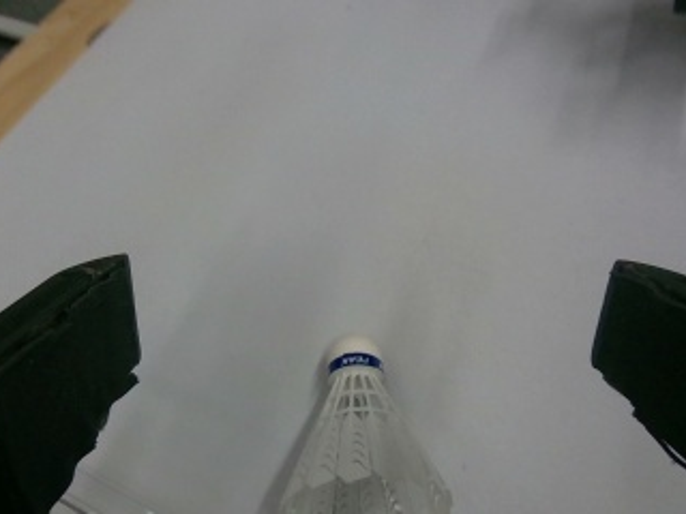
Which of the two, the point at [48, 138] or the point at [307, 243], is further from the camera?
(A) the point at [307, 243] (B) the point at [48, 138]
B

Which of the two, the point at [228, 240] or the shuttlecock at pixel [359, 450], is further from the camera?
(A) the shuttlecock at pixel [359, 450] (B) the point at [228, 240]
B

Which of the two, the point at [530, 283] or the point at [9, 80], is further from the camera?
(A) the point at [530, 283] (B) the point at [9, 80]
B

